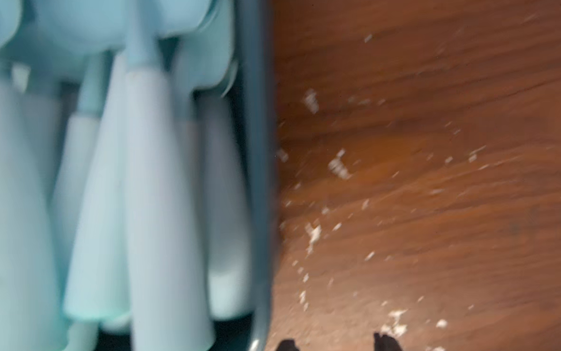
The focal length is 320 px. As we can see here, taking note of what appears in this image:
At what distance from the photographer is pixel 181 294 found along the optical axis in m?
0.131

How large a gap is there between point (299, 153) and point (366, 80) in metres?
0.053

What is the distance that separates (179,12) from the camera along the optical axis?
143 mm

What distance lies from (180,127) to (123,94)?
2.5 cm

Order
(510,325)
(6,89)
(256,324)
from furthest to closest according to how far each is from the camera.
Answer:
(510,325)
(6,89)
(256,324)

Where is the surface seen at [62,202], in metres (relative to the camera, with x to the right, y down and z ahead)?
(-0.095, 0.011, 0.154)

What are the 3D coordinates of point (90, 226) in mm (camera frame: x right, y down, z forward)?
(-79, 20, 145)

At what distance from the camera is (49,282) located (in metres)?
0.146

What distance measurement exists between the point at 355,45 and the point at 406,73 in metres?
0.032

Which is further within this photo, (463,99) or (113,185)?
(463,99)

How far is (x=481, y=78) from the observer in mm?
162

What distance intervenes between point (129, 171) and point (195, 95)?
42mm

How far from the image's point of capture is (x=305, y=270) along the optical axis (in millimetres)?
186

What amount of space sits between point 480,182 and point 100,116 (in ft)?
0.629

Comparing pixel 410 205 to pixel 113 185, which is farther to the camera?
pixel 410 205

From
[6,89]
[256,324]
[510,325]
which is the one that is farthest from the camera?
[510,325]

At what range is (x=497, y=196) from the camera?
6.50 inches

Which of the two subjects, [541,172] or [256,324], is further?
[541,172]

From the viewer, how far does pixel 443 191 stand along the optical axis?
0.557 feet

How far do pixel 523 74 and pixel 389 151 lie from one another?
8.1cm

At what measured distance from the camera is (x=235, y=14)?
142mm

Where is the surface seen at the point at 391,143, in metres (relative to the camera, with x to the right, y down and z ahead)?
(0.063, -0.017, 0.173)

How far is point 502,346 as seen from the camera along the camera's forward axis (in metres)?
0.170
